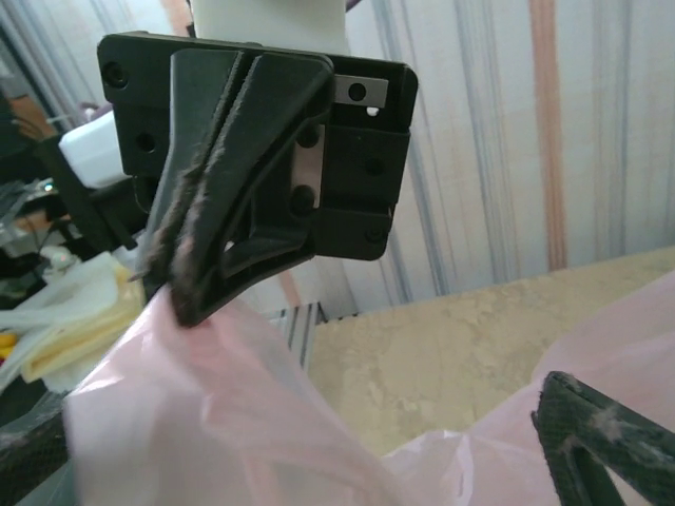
1. Taking the spot at (x=281, y=144) as the reference, how far behind it is the spot at (x=49, y=75) in depth?
57.6 cm
2. I'd like the distance from the camera to the spot at (x=423, y=34).
63.0 cm
3. Is the spot at (x=146, y=154) further back in the scene than the spot at (x=451, y=244)? Return a boolean.
False
4. Can you tell how far the spot at (x=560, y=50) is from the camera?
63.1 cm
5. Length of the straight line joining the spot at (x=451, y=244) and the spot at (x=49, y=75)?
75.5 cm
